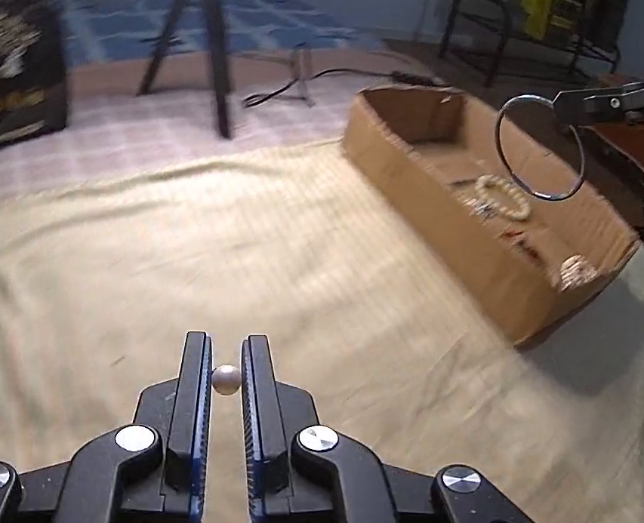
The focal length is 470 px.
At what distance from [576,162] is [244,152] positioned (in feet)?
4.93

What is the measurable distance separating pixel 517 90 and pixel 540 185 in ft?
5.87

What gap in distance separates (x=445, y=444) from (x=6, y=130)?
426 millimetres

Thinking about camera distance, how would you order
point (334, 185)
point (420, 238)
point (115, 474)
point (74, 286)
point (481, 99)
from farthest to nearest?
1. point (481, 99)
2. point (334, 185)
3. point (420, 238)
4. point (74, 286)
5. point (115, 474)

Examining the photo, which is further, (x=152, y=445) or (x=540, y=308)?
(x=540, y=308)

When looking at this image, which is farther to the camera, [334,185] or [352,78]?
[352,78]

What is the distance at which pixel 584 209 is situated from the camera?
395 millimetres

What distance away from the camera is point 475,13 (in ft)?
6.62

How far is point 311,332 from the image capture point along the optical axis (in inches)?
11.09

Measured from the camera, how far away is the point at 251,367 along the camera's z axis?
4.12 inches

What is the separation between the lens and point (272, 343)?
269 millimetres

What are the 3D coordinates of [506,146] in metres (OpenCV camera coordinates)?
(0.201, -0.116, 0.457)

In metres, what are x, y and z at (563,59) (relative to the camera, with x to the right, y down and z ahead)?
(1.742, -1.309, 2.692)

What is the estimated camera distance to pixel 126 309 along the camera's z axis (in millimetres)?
260

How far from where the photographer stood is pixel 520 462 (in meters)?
0.25

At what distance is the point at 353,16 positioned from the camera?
1930 millimetres

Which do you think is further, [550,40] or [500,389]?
[550,40]

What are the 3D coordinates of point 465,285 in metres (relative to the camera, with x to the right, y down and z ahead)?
(0.109, 0.019, 0.341)

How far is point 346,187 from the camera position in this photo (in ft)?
1.32

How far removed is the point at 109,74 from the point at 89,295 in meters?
0.35

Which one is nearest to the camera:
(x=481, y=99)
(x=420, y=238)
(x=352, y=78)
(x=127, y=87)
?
(x=420, y=238)

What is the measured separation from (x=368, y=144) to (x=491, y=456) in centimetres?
26.5

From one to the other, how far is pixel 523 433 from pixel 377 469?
0.766ft
